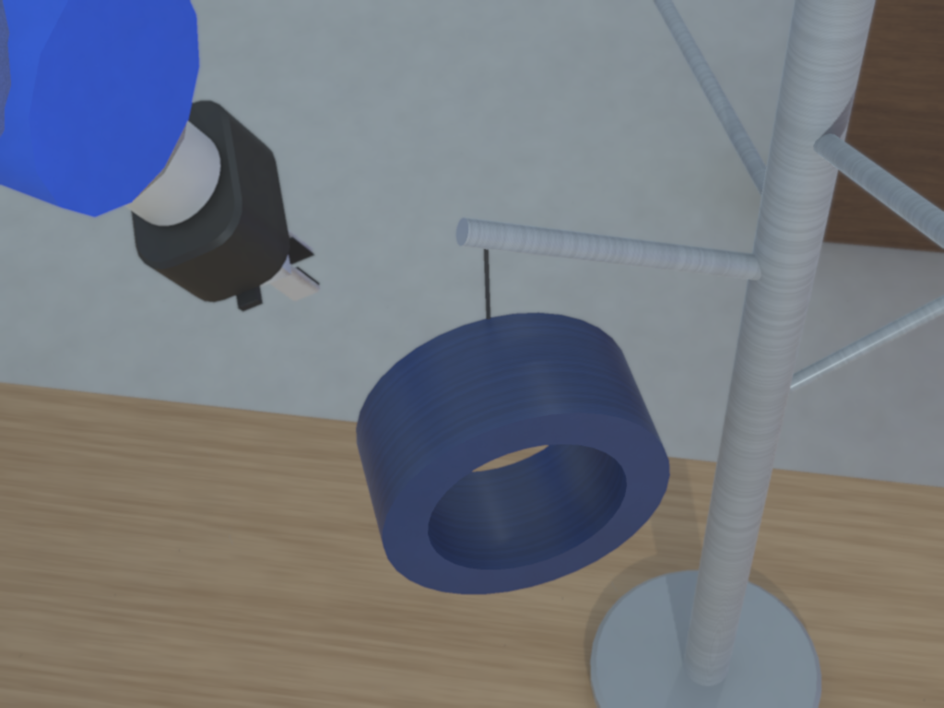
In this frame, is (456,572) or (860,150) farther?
(860,150)

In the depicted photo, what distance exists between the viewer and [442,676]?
78.8 centimetres

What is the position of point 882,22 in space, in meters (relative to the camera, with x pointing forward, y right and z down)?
(1.927, 0.554, -0.447)

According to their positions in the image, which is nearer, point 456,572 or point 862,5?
point 862,5

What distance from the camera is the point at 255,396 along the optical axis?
2088 mm

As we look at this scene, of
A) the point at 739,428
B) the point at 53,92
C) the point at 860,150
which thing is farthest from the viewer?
the point at 860,150

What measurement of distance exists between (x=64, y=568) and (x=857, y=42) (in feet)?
1.905

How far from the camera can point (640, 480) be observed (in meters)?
0.529

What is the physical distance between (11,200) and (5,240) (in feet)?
0.307

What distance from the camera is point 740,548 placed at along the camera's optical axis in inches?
26.01

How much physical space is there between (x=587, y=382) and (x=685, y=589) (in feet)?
1.099

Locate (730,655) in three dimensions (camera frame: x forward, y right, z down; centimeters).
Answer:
(75.0, 13.6, 15.8)

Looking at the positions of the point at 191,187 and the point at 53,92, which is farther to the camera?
the point at 191,187

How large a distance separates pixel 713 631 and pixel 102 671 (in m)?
0.339

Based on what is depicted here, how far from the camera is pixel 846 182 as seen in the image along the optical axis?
2150 mm

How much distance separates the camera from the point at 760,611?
79.2 cm

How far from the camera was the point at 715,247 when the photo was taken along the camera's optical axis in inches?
88.78

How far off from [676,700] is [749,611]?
0.229 feet

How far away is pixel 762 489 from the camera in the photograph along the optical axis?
628 millimetres

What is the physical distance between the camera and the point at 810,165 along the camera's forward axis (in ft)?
1.575

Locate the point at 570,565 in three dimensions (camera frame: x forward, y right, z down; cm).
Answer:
(56.2, 3.9, 8.3)

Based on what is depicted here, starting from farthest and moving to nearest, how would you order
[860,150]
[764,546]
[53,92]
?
[860,150]
[764,546]
[53,92]

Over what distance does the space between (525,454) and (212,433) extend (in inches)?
7.79
